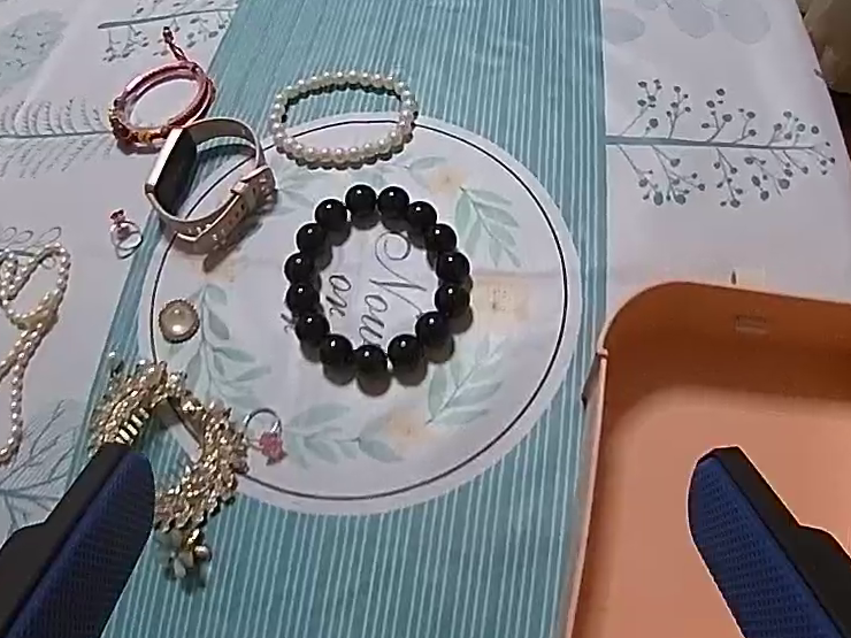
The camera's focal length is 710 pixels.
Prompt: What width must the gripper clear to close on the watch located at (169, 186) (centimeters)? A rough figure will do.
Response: About 6 centimeters.

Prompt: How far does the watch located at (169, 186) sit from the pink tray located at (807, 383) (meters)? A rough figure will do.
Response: About 0.32 meters.

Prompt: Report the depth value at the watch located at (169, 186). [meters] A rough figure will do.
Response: About 0.35 meters.

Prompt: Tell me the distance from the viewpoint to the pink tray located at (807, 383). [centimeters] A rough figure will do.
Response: About 27 centimeters.

